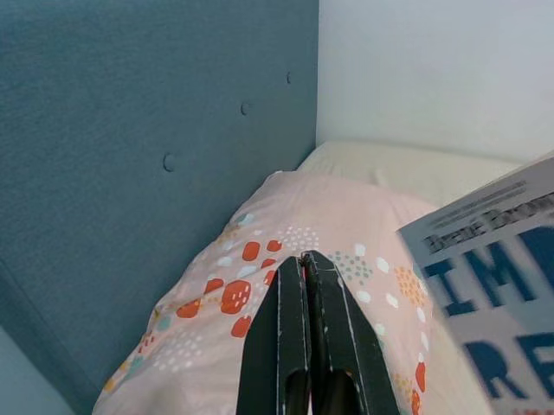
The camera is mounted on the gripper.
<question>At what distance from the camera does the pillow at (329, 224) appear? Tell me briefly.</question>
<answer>Roughly 0.55 m.</answer>
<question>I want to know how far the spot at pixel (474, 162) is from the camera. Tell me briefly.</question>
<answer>It's roughly 0.91 m from the lens.</answer>
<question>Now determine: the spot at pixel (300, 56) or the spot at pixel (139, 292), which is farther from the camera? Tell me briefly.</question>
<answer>The spot at pixel (300, 56) is the farther one.</answer>
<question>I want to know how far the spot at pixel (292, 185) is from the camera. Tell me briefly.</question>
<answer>The spot at pixel (292, 185) sits about 0.66 m away.</answer>
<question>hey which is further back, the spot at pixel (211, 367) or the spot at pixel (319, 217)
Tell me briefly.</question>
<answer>That would be the spot at pixel (319, 217).</answer>
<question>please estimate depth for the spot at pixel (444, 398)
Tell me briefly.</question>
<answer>Maybe 0.46 m.</answer>
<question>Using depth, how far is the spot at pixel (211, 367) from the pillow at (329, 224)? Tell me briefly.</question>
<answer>About 0.27 m.</answer>
